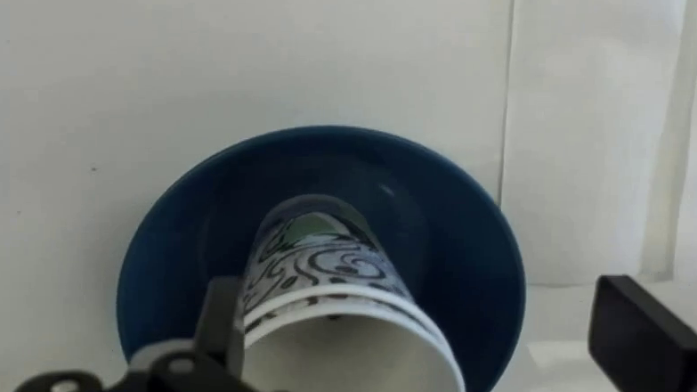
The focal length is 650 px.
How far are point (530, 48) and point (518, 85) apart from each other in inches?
0.70

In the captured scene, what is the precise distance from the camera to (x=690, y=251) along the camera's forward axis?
0.368 metres

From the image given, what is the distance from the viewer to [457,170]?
0.255 m

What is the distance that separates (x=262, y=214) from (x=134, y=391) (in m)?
0.215

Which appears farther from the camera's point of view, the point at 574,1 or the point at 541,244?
the point at 541,244

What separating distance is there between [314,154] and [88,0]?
0.122 m

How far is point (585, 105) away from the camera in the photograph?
12.85 inches

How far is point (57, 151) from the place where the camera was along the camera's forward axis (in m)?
0.305

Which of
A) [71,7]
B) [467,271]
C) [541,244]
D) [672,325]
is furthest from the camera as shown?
[541,244]

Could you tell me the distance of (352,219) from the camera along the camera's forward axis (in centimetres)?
30.5

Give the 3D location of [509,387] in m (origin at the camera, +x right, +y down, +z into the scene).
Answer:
(0.096, 0.116, 0.398)

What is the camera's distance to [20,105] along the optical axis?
294 millimetres

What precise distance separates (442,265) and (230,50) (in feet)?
0.501

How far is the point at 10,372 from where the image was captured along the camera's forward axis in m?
0.353

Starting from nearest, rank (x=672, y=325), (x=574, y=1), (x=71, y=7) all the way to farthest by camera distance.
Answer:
(x=672, y=325) → (x=71, y=7) → (x=574, y=1)

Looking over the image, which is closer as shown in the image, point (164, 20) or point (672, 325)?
point (672, 325)

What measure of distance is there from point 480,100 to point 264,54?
0.105 meters

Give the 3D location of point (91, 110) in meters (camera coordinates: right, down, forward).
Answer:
(-0.121, -0.040, 0.299)

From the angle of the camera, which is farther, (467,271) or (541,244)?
(541,244)

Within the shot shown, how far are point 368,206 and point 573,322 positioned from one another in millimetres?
145

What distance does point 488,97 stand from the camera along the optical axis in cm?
31.9

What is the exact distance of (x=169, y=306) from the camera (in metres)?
0.300

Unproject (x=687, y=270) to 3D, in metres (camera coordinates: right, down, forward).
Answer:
(0.185, 0.041, 0.373)
